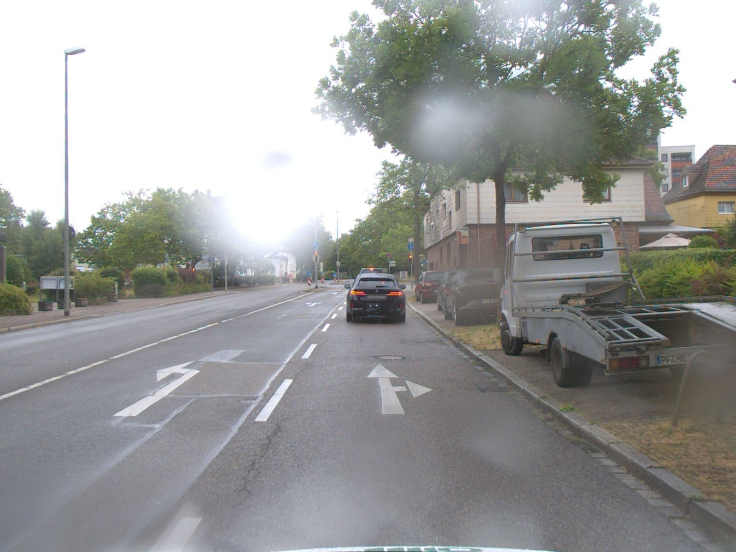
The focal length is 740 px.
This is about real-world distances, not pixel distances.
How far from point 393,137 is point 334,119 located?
5.30 ft

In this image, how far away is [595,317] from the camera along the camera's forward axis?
28.2 feet

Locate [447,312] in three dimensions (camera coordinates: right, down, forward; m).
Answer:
(2.52, 1.11, 23.49)

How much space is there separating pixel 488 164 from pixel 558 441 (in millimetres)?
12206

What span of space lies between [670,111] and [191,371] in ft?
36.2

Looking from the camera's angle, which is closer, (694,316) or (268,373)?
(694,316)

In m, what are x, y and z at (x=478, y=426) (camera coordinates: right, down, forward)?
(1.10, 1.43, 7.39)

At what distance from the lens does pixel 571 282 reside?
12.3 metres

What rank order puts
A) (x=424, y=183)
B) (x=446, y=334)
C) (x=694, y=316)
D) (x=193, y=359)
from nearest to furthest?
(x=694, y=316)
(x=193, y=359)
(x=446, y=334)
(x=424, y=183)

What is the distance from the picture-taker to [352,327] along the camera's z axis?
20.5 meters

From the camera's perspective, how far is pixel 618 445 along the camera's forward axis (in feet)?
20.9

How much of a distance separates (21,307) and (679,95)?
26027 mm

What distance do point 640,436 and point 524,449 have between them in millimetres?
1097

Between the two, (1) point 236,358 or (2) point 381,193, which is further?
(2) point 381,193

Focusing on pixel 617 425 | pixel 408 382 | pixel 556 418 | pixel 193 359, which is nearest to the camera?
pixel 617 425

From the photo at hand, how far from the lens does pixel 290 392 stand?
30.8ft

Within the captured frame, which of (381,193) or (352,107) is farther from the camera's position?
(381,193)

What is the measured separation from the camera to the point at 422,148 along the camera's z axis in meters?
18.4

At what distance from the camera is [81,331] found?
2046 cm

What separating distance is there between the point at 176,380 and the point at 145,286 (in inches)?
1674

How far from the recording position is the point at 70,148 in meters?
30.3

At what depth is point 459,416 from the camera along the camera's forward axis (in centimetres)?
801

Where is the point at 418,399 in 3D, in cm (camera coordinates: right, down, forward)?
(63, 145, 921)
